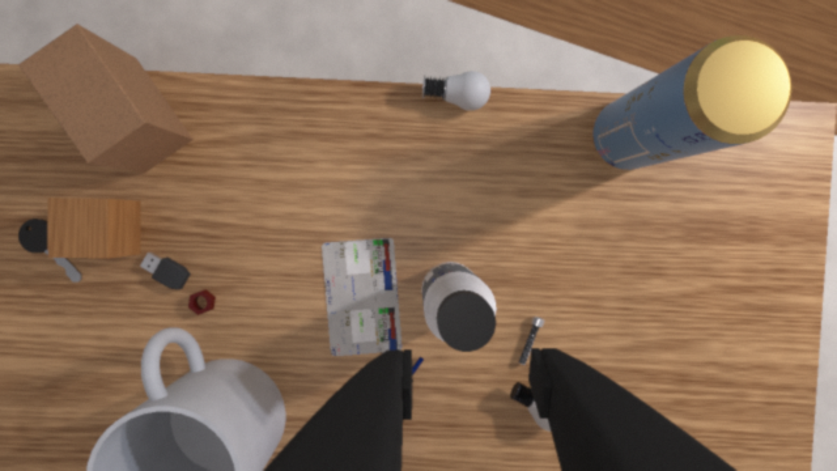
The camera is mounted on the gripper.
In the photo, the USB stick is found to the left of the gripper.
Relative to the gripper, the nut is on the left.
Taken left-right from the claw, the can is located 12.0cm to the right.
The forward distance from the fingertips along the gripper's pointing direction to the bulb at column 459, row 89 is 24.0cm.
